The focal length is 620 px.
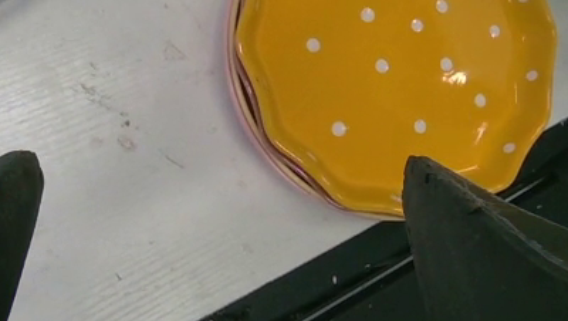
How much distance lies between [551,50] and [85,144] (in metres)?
0.277

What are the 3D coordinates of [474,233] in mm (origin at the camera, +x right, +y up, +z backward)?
(32, -12, -107)

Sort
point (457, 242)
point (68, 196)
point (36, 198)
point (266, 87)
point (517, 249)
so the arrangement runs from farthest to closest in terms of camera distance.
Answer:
point (68, 196), point (266, 87), point (36, 198), point (457, 242), point (517, 249)

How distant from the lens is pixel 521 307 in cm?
9.1

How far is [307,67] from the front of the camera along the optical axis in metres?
0.331

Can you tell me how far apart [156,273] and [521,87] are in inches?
9.43

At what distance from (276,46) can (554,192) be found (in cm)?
24.1

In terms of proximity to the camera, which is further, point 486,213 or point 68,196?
point 68,196

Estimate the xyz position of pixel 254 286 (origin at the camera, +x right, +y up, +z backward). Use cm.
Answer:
(-1.8, -7.2, -36.8)

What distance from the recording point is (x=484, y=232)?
0.336 ft

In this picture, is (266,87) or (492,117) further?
(492,117)

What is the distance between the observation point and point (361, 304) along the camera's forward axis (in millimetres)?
391

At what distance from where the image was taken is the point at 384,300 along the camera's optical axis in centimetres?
39.6

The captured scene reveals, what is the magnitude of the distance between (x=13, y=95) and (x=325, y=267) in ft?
0.684

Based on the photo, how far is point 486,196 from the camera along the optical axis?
0.116m

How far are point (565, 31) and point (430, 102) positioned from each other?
6.51 inches

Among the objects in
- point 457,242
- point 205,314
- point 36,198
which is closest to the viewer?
point 457,242

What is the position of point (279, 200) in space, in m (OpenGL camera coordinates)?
(-0.004, -0.024, -0.374)

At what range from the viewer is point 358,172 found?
338mm

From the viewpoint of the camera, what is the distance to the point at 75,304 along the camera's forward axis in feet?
1.093

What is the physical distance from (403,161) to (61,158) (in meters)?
0.189

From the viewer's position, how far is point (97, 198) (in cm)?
33.8
